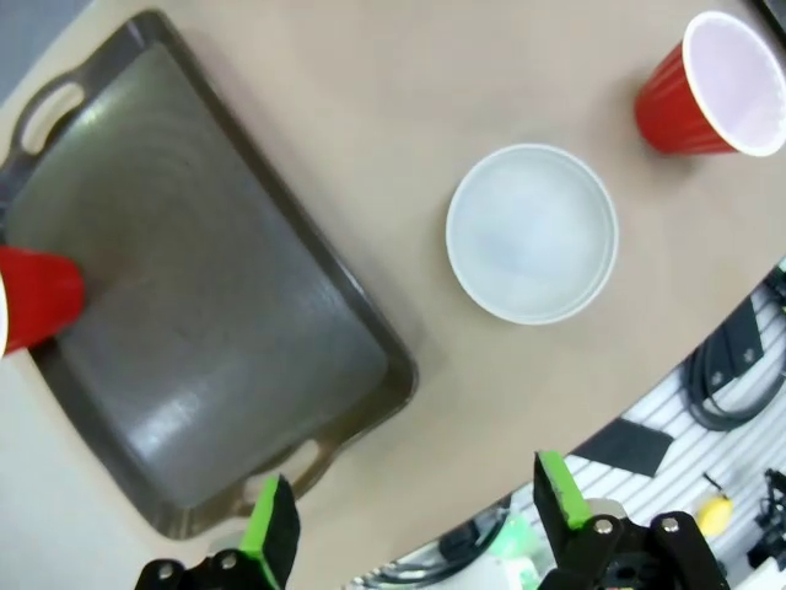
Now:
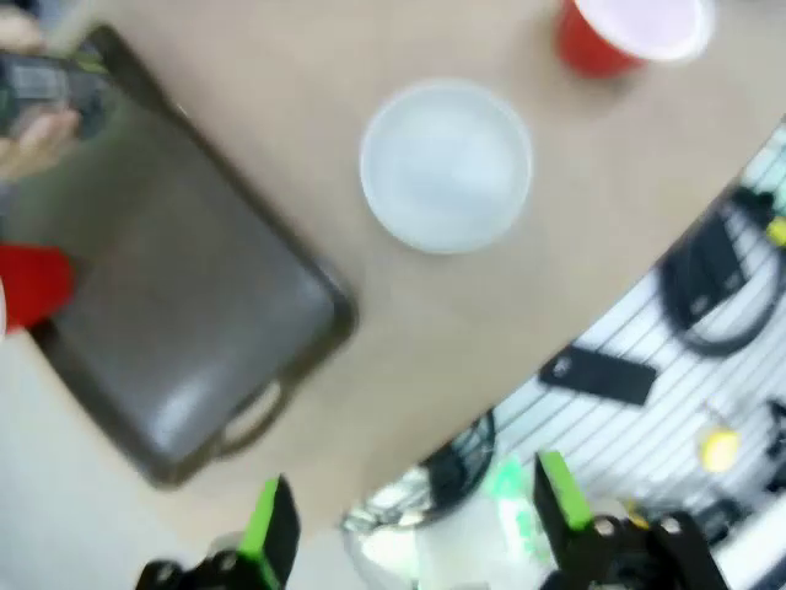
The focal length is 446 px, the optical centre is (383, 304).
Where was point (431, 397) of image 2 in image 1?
[476, 466]
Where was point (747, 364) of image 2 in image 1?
[750, 435]
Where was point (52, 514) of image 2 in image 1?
[32, 542]
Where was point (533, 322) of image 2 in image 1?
[587, 397]
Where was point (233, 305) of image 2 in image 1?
[275, 354]
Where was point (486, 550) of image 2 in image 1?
out of view
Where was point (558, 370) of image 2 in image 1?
hidden
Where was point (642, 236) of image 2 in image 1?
[695, 318]
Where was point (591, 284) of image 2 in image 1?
[644, 363]
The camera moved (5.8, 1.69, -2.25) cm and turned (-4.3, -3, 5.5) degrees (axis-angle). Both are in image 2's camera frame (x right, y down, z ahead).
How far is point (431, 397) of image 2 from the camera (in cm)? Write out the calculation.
In image 1: (476, 466)
Lens distortion: too large to triangulate
Depth by eye ≈ 33.8 cm
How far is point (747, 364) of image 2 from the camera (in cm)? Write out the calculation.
In image 1: (750, 435)
Lens distortion: too large to triangulate
Depth by eye ≈ 46.9 cm
